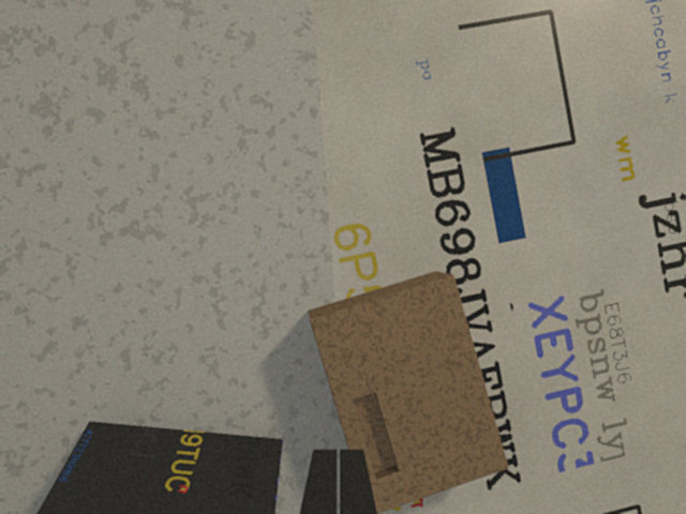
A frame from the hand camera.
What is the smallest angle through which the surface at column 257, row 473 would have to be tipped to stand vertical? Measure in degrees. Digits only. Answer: 26
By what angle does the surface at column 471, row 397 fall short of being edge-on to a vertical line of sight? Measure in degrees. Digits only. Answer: 90
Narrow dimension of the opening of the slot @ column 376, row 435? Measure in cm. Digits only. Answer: 1
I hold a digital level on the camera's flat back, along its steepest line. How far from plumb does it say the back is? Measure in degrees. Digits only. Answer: 85
